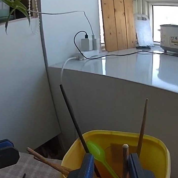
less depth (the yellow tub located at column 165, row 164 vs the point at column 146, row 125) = yellow tub located at column 165, row 164
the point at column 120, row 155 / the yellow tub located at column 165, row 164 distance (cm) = 9.2
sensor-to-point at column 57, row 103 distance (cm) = 60.6
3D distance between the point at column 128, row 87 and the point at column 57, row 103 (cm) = 35.7
